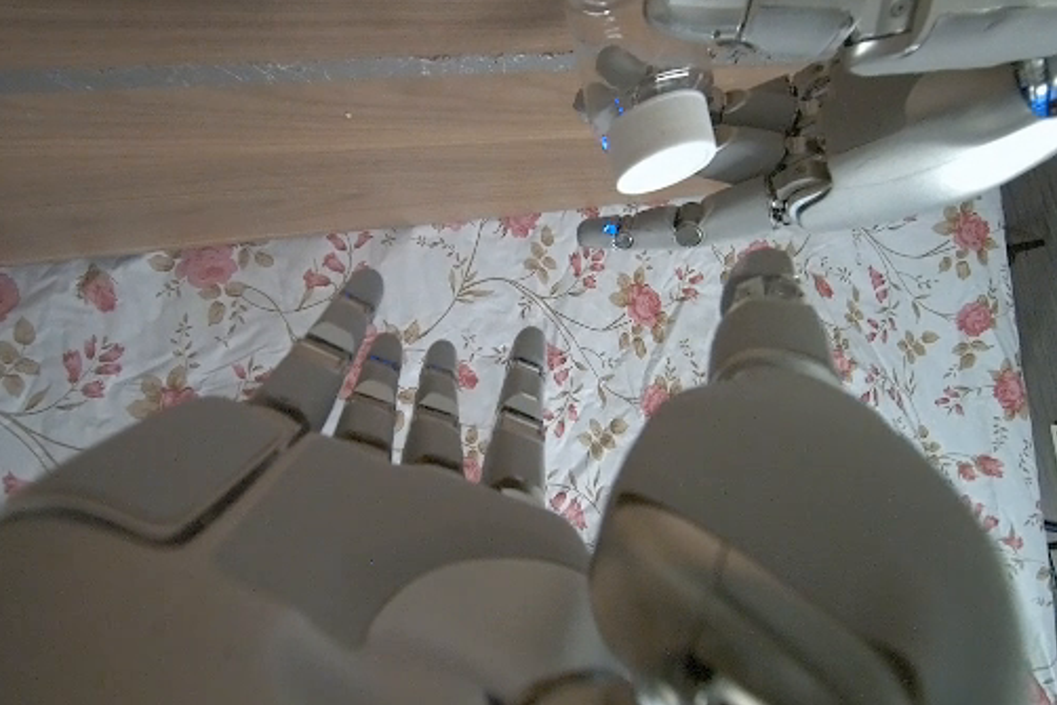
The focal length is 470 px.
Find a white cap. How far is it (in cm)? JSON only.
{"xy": [660, 152], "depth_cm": 17.2}
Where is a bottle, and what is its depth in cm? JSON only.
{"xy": [647, 76], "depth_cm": 17.4}
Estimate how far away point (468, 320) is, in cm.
58.7
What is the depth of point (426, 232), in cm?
58.1
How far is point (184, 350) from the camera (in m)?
0.511
